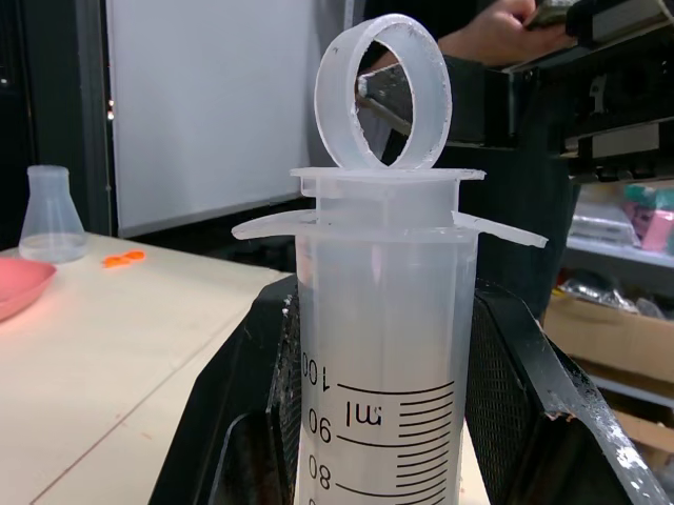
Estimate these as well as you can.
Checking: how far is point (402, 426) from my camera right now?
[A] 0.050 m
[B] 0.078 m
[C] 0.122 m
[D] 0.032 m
[B] 0.078 m
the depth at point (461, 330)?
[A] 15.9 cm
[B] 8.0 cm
[B] 8.0 cm
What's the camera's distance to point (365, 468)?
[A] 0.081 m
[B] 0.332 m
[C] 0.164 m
[A] 0.081 m
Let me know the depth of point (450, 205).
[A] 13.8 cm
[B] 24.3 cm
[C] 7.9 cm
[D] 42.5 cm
[C] 7.9 cm
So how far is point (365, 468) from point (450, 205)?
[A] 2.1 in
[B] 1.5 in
[A] 2.1 in
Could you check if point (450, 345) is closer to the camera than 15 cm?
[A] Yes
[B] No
[A] Yes
